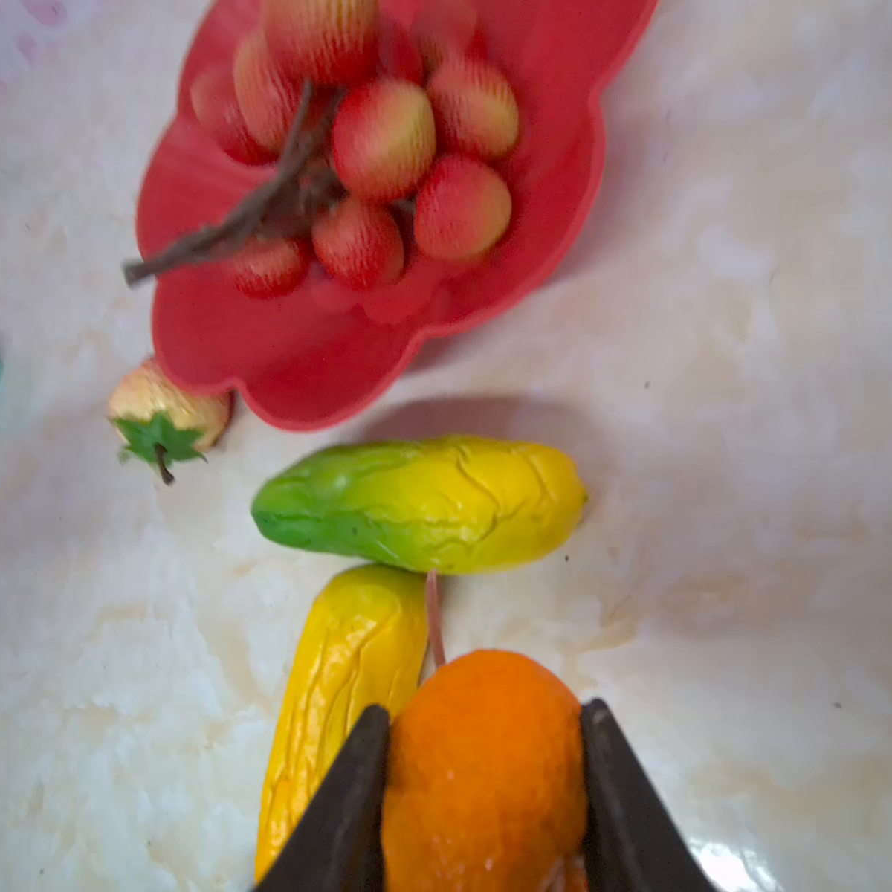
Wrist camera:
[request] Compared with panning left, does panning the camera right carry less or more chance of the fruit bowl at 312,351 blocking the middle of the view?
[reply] Less
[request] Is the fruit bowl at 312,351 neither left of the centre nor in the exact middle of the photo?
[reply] No
